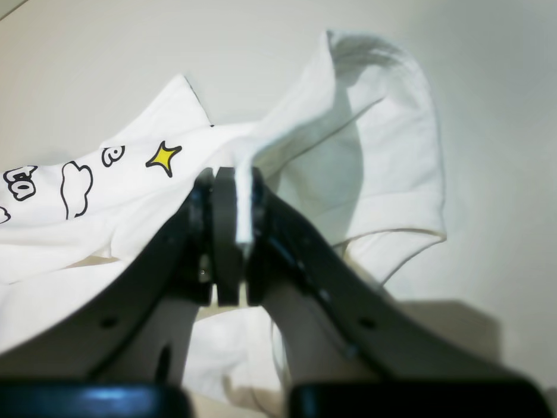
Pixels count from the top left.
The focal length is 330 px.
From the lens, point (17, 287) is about 10.8 inches away.
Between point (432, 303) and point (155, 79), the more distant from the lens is point (155, 79).
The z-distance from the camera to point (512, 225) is 6.9 inches.
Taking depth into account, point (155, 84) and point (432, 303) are 10.3 inches apart.
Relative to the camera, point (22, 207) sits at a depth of 10.9 inches.
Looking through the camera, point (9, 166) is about 12.8 inches away.
